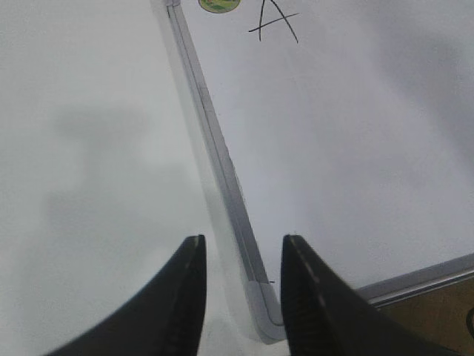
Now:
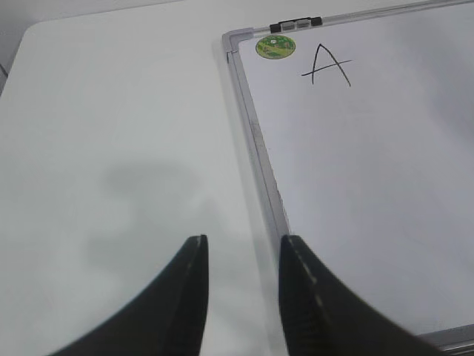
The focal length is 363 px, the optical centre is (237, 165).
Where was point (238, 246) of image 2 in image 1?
[194, 217]
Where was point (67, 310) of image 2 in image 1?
[21, 296]
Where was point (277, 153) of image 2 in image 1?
[227, 119]
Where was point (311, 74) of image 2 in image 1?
[258, 30]
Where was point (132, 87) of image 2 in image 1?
[64, 49]
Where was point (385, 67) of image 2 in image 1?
[331, 21]
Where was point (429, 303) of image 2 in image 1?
[371, 256]
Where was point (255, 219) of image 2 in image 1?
[208, 189]
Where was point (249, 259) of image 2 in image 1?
[205, 229]
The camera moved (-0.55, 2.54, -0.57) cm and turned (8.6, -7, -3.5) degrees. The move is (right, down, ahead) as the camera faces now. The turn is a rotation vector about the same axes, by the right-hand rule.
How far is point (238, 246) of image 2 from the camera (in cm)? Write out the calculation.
Same point in image 1: (194, 217)
Lens distortion: small
With the camera's turn undone = (194, 217) rotated by (-8.6, 7, 3.5) degrees = (233, 272)
Disparity in y = 272 − 246 = 26 px
Pixels from centre = 272 − 165 = 107 px
Depth = (focal length × move down − pixels from centre × move ahead) / disparity = (363 × 2.54 − 107 × (-0.57)) / 26 = (922.02 − (-60.99)) / 26 = 983.01 / 26 = 37.8 cm
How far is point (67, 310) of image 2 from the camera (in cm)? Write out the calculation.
Same point in image 1: (21, 296)
Lens distortion: small
With the camera's turn undone = (21, 296) rotated by (-8.6, 7, 3.5) degrees = (57, 338)
Disparity in y = 338 − 310 = 28 px
Pixels from centre = 338 − 165 = 173 px
Depth = (focal length × move down − pixels from centre × move ahead) / disparity = (363 × 2.54 − 173 × (-0.57)) / 28 = (922.02 − (-98.61)) / 28 = 1020.63 / 28 = 36.5 cm
